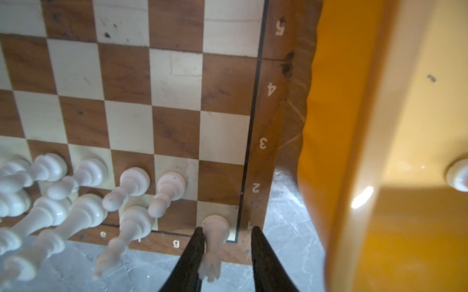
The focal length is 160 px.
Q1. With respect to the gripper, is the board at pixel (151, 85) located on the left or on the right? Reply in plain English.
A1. To reach the board at pixel (151, 85), the hand has to go left.

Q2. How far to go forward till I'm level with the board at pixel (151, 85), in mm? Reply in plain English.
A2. Ignoring sideways offset, the board at pixel (151, 85) is ahead of the fingertips along the tool axis by 25 millimeters.

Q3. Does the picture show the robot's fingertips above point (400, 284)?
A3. Yes.

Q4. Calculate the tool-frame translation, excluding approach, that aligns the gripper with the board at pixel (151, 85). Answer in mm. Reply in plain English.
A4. The sideways and vertical offset from the gripper's axis to the board at pixel (151, 85) is 37 millimeters left and 75 millimeters up.

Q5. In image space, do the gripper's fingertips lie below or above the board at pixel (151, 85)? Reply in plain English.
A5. The gripper's fingertips appear below the board at pixel (151, 85) in the picture.

